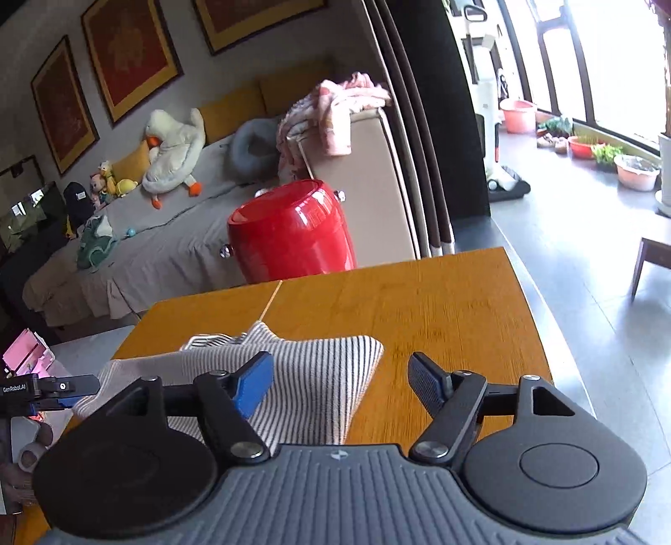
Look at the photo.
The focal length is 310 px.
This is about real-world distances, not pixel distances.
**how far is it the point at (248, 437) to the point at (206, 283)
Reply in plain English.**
The straight-line distance between the point at (248, 437) and the point at (206, 283) is 112.6 centimeters.

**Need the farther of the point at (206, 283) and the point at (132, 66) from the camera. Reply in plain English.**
Measured from the camera, the farther of the point at (206, 283) and the point at (132, 66) is the point at (132, 66).

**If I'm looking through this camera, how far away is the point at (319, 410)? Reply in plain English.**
The point at (319, 410) sits 18.2 centimeters from the camera.

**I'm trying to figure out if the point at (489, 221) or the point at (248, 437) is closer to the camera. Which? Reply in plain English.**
Comparing the point at (489, 221) with the point at (248, 437), the nearer to the camera is the point at (248, 437).

